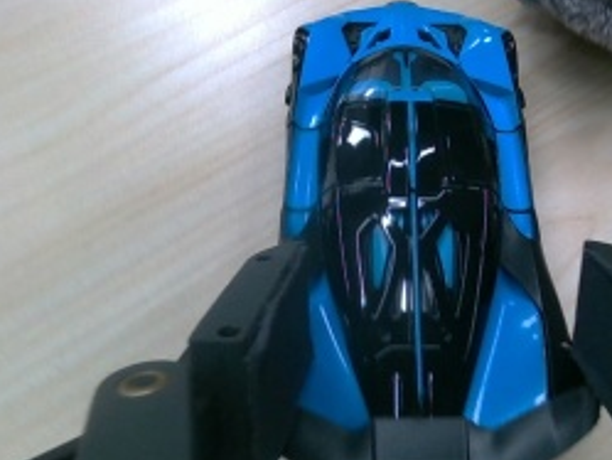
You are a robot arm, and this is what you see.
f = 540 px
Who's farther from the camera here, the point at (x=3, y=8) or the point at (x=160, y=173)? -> point at (x=3, y=8)
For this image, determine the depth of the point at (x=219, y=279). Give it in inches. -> 5.9
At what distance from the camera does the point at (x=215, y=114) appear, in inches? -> 7.1
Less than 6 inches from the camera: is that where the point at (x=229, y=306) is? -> Yes.
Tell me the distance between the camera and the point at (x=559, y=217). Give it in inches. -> 5.8
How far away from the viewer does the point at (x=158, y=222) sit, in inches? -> 6.3
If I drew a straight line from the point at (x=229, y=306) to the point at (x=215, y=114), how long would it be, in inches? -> 4.4
